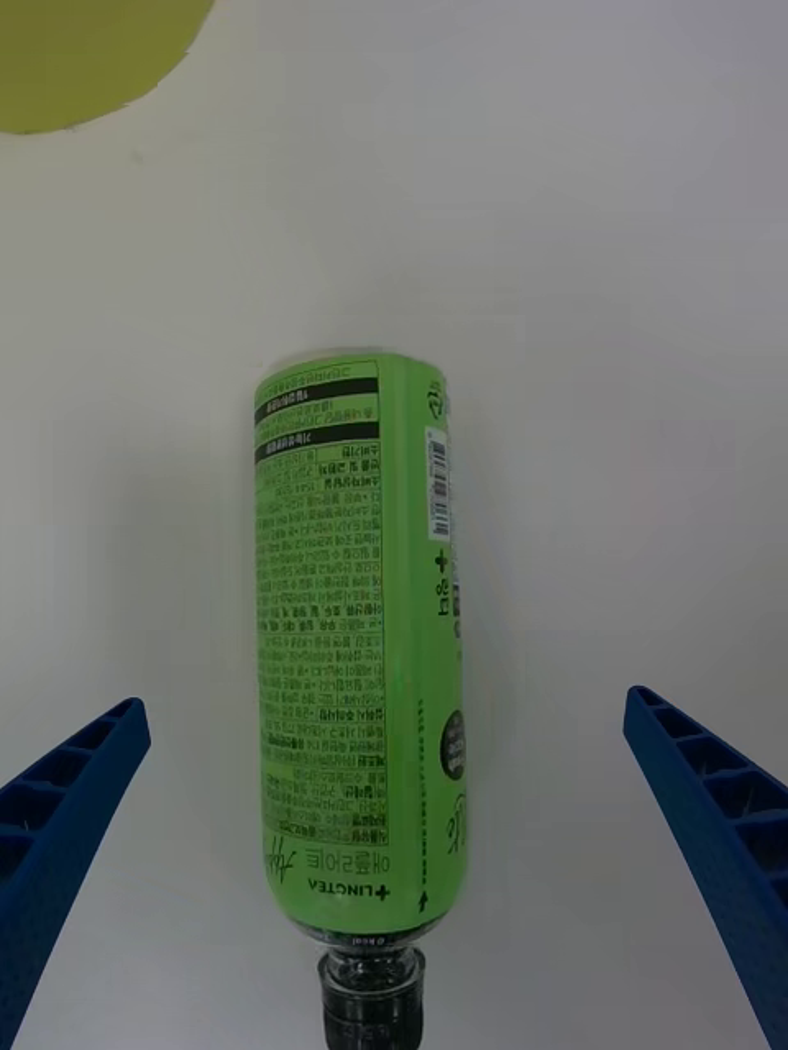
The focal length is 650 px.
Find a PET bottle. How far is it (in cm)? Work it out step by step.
Pixel: (355, 658)
Edge pixels: (259, 704), (461, 698)
Apparent size = √((461 - 259)² + (704 - 698)²) = 202 px
Real size ≈ 5.9 cm
Distance = focal length · real size / apparent size = 650 · 5.9 / 202 = 19.0 cm
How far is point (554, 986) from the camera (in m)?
0.217
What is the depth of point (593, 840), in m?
0.220
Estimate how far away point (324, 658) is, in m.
0.176
